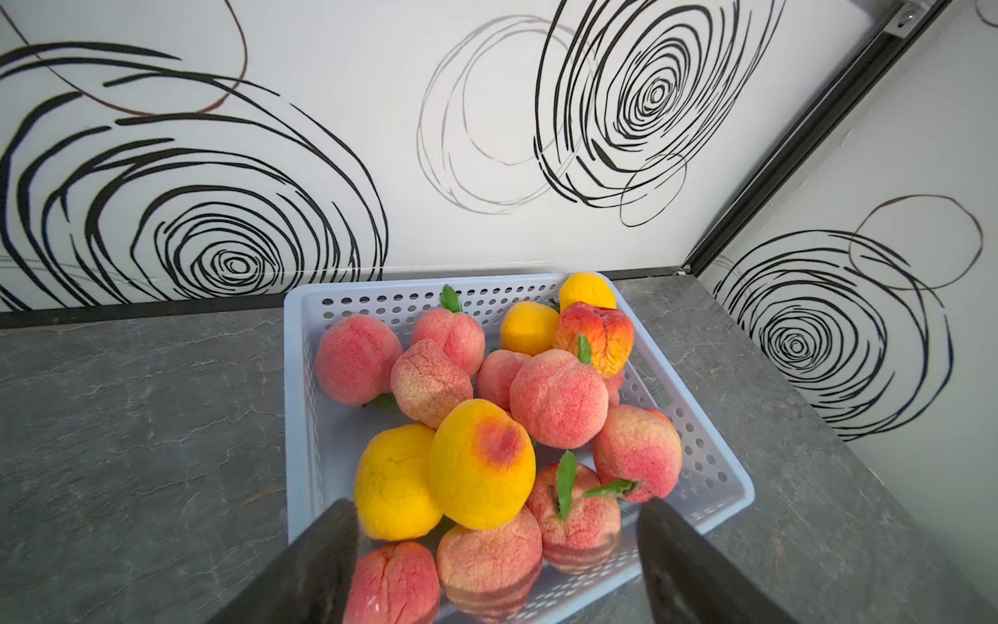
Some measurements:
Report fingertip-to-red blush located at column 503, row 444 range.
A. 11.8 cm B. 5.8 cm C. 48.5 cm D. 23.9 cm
A.
